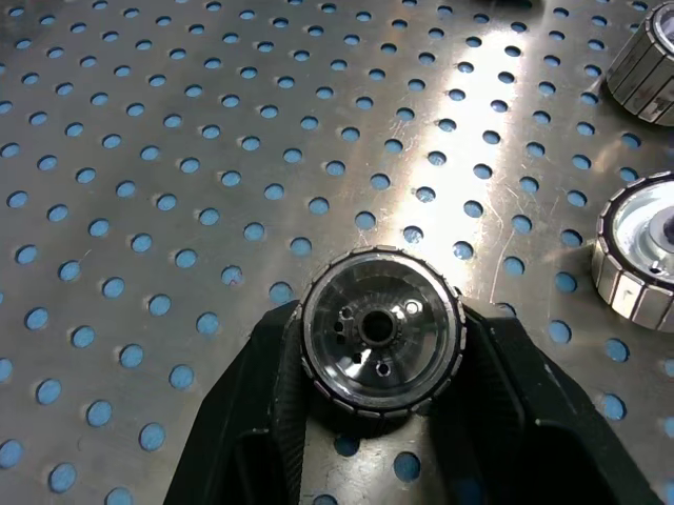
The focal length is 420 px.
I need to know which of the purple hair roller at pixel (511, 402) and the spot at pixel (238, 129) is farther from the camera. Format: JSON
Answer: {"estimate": null}
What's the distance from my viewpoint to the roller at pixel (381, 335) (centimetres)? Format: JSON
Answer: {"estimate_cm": 9.7}
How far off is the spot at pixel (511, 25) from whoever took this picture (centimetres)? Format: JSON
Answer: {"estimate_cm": 16.1}
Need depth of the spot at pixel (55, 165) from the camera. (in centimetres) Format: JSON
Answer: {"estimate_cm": 13.3}
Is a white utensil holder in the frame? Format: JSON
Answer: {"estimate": false}
